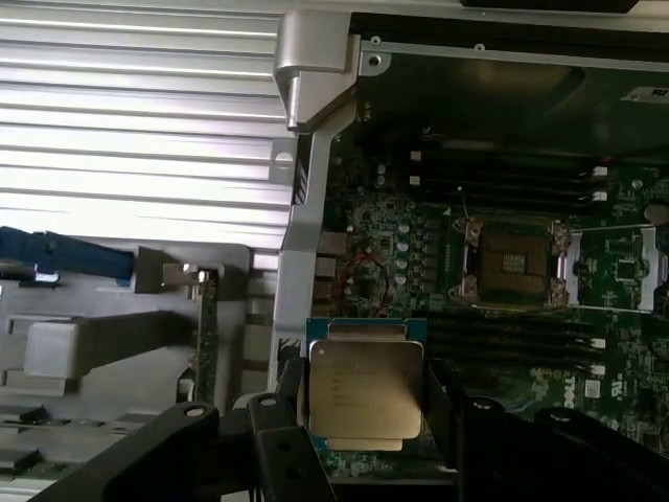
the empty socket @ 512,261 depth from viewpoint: 33 cm
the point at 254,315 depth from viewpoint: 36 cm
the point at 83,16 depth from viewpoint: 39 cm
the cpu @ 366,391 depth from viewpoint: 14 cm
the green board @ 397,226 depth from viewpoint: 34 cm
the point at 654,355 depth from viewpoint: 33 cm
